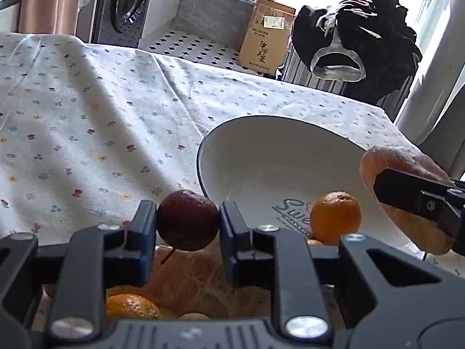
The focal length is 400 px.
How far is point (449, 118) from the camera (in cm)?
112.7
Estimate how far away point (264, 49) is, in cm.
251.4
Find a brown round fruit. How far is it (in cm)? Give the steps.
Position in the image: (186, 226)
Edges: (173, 247), (200, 195)
Apparent span = √((200 - 173)² + (247 - 195)²) = 59 px
True span ≈ 2.1 cm
Distance = focal length × true span / apparent span = 400 × 2.1 / 59 = 14.2 cm
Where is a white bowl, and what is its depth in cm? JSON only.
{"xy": [273, 165], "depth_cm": 36.9}
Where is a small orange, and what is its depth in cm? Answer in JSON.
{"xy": [335, 214], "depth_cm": 28.8}
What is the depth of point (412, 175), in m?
0.17
